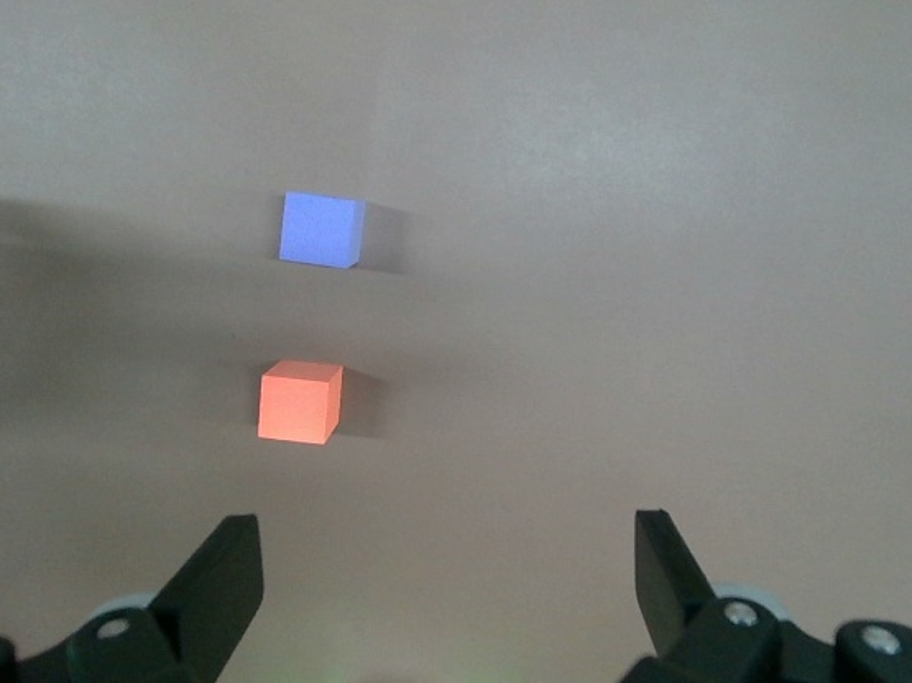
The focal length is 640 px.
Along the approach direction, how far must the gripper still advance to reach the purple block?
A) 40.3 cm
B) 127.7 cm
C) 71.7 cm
A) 40.3 cm
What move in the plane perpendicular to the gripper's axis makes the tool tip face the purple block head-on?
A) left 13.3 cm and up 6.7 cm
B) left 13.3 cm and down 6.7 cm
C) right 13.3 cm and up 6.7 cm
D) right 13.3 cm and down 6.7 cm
A) left 13.3 cm and up 6.7 cm
